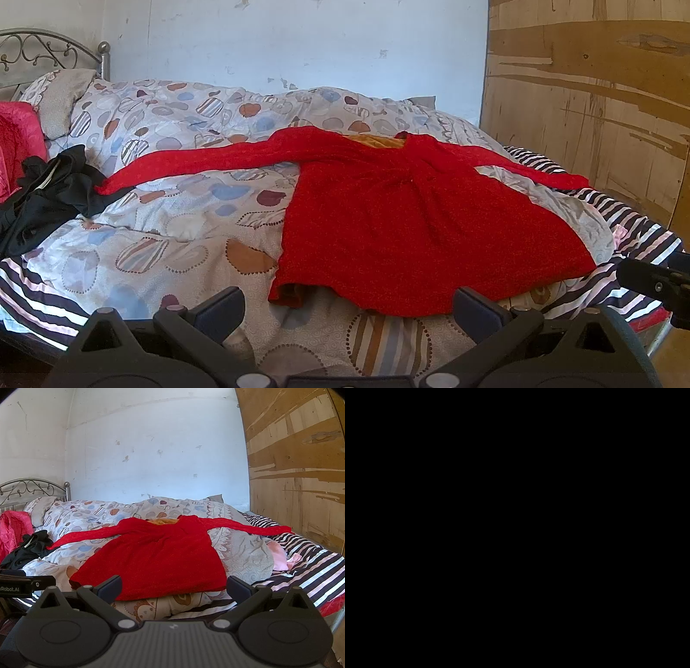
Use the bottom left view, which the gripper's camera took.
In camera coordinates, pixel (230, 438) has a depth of 151.6 centimeters.
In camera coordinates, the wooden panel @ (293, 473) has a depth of 74.6 centimeters.
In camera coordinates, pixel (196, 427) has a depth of 154.3 centimeters.
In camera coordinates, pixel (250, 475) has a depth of 154.2 centimeters.
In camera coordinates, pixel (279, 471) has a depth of 91.7 centimeters.
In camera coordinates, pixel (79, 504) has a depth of 102.9 centimeters.
